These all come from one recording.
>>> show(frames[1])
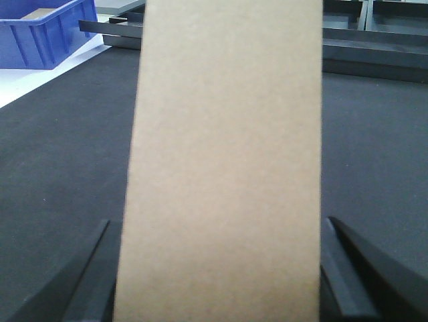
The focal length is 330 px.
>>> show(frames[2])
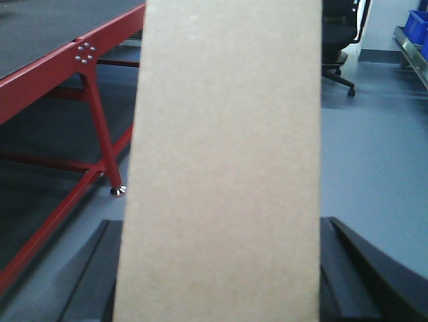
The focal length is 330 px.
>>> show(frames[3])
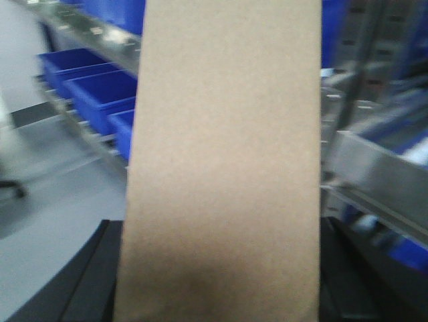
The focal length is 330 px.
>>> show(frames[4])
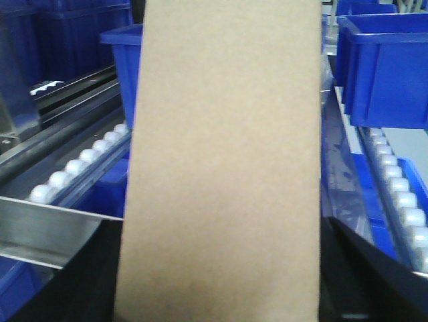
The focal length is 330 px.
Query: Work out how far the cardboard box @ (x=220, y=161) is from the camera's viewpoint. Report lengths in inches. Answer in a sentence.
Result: Looking through the camera, the cardboard box @ (x=220, y=161) is about 3.5 in away.
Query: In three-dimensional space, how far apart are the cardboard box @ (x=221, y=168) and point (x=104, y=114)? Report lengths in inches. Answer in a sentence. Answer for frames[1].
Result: Going straight from the cardboard box @ (x=221, y=168) to point (x=104, y=114) covers 31.2 in.
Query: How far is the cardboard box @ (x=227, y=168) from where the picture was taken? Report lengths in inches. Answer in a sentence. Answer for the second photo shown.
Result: From the lens, the cardboard box @ (x=227, y=168) is about 3.5 in away.
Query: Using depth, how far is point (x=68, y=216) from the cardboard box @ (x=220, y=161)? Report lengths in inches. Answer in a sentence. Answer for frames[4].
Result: The actual distance between point (x=68, y=216) and the cardboard box @ (x=220, y=161) is close to 12.9 in.
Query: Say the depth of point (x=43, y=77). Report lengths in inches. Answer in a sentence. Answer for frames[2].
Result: From where the picture was taken, point (x=43, y=77) is about 38.1 in away.
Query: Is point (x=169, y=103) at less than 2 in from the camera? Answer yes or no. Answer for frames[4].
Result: No
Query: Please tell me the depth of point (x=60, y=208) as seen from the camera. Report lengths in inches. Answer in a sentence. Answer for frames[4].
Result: Point (x=60, y=208) has a depth from the camera of 14.5 in.
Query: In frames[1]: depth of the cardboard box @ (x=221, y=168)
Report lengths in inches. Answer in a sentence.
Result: In camera coordinates, the cardboard box @ (x=221, y=168) has a depth of 3.5 in.
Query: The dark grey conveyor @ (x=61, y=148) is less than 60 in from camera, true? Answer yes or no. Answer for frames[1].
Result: Yes
